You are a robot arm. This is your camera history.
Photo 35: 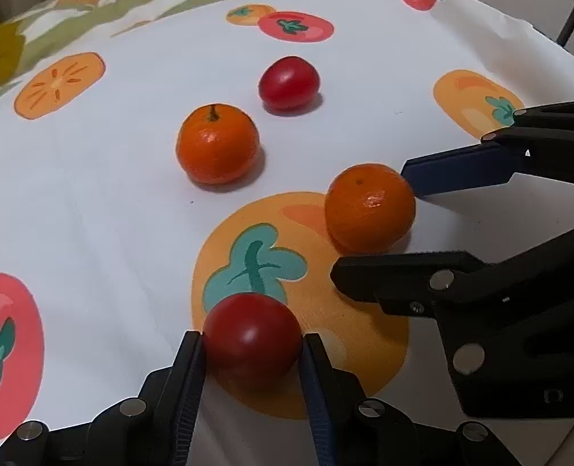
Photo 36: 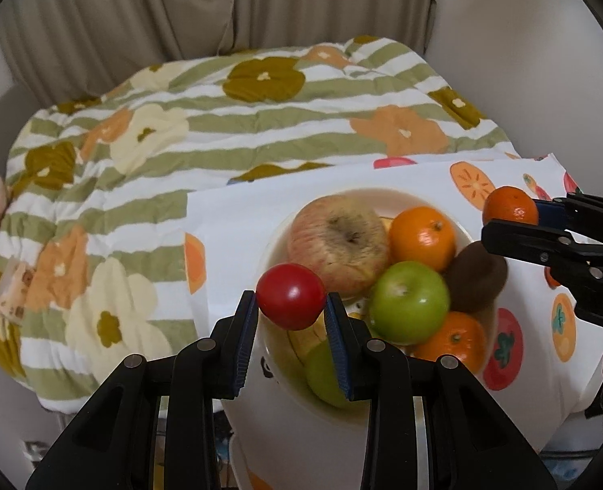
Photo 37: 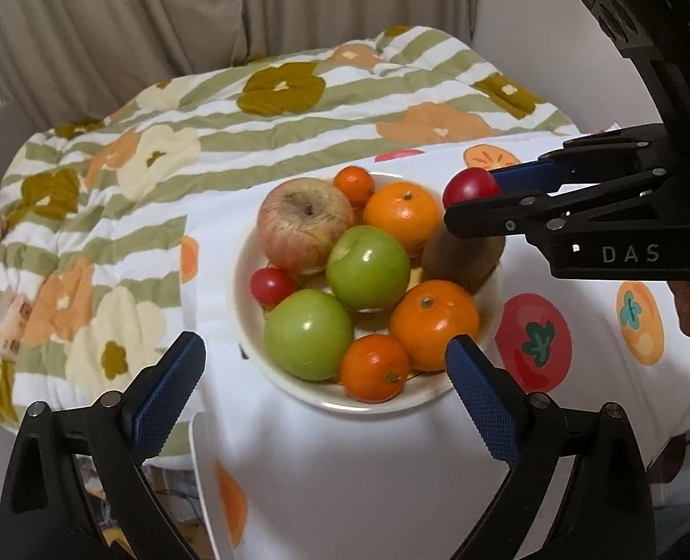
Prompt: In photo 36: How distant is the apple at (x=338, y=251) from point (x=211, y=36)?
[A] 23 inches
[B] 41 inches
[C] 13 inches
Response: B

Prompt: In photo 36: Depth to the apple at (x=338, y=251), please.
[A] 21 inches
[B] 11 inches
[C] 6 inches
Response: C

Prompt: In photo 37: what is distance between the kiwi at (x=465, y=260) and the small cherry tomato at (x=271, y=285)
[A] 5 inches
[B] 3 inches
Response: A

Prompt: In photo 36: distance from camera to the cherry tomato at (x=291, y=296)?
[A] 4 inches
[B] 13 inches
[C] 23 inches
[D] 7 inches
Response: A

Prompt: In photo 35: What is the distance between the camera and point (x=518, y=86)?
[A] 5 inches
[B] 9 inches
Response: B

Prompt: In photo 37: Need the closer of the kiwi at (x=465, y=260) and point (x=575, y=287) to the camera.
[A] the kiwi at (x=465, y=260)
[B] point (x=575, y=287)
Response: A

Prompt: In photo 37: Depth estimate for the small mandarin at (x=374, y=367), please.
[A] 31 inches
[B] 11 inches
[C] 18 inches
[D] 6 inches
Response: D

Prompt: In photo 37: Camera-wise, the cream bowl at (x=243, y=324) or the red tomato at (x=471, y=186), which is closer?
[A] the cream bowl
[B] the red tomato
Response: B

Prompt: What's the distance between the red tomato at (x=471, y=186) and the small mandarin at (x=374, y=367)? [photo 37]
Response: 4 inches.

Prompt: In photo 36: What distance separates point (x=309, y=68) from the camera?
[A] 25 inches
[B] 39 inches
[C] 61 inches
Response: A

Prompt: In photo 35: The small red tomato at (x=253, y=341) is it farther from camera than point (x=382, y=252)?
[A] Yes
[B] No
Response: B

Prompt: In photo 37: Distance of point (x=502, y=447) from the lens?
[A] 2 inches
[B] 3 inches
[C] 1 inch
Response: B

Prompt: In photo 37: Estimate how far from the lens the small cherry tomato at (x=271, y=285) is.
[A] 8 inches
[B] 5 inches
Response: A

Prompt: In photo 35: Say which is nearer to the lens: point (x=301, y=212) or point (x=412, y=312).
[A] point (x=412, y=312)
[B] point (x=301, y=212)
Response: A

